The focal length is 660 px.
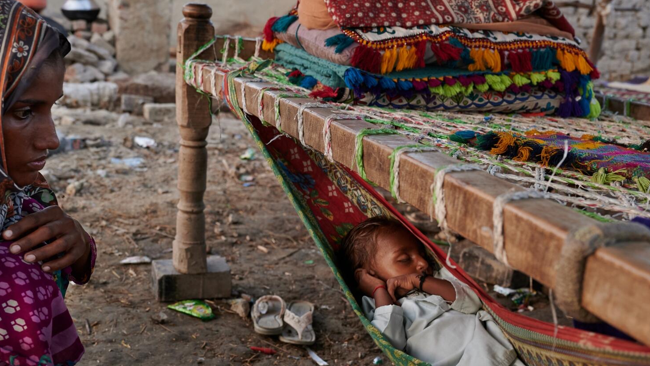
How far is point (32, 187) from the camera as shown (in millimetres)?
1843

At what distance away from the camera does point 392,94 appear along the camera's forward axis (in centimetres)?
249

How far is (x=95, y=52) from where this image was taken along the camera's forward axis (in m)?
8.03

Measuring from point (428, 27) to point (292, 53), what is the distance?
59 centimetres

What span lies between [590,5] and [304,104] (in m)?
6.05

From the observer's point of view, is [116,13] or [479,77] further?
[116,13]

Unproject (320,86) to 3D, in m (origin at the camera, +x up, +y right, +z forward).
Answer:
(0.35, -0.02, 2.44)

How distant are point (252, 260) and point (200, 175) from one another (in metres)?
0.77

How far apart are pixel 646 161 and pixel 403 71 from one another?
3.26 ft

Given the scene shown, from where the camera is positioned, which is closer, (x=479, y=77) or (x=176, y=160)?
(x=479, y=77)

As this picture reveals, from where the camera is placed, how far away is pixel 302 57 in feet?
9.08

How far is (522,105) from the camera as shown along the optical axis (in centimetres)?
281

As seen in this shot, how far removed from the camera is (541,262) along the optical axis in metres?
1.05

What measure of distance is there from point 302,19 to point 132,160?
303cm

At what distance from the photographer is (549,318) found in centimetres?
318

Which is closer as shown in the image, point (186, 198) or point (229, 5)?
point (186, 198)

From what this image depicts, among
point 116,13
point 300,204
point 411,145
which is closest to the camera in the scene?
point 411,145

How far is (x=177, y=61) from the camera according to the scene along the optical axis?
3.10 meters

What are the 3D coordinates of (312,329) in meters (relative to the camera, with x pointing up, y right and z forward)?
(-0.65, -0.06, 2.88)

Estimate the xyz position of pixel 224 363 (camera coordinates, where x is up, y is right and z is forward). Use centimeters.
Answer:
(-74, -41, 264)

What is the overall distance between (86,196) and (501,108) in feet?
9.84

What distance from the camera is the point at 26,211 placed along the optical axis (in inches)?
68.4

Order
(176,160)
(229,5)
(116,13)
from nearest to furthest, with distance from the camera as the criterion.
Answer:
(176,160)
(116,13)
(229,5)
